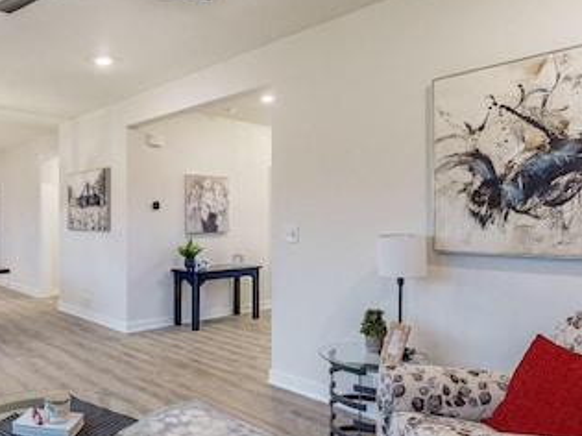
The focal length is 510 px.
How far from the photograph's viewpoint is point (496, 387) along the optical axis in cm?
243

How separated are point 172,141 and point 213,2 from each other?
2954 mm

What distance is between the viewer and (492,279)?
297 cm

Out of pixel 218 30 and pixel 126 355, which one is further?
pixel 126 355

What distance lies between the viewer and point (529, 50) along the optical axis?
2.85 metres

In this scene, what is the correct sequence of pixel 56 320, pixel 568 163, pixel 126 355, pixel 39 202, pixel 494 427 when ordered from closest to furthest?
pixel 494 427 < pixel 568 163 < pixel 126 355 < pixel 56 320 < pixel 39 202

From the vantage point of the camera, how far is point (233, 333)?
5.60 m

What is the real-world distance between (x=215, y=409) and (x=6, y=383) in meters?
1.73

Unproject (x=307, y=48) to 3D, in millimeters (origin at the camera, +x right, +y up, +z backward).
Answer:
(90, 1226, -3774)

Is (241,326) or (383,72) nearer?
(383,72)

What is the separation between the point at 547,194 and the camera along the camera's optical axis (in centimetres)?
274

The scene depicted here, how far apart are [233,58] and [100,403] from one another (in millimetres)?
3018

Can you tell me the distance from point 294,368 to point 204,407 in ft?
2.58

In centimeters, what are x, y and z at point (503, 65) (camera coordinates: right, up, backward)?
(106, 79, -289)

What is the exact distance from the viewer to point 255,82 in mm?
4121

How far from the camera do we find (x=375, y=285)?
3.42 meters

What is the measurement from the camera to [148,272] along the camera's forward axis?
5684 millimetres

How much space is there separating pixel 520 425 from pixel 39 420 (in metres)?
1.86

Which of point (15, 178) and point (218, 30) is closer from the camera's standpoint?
point (218, 30)

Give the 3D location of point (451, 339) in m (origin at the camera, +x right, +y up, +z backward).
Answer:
(0.88, -0.69, -3.10)

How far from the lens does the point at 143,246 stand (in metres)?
5.63

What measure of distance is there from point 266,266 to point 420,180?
4200 millimetres

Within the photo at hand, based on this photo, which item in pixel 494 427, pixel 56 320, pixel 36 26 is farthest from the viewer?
pixel 56 320
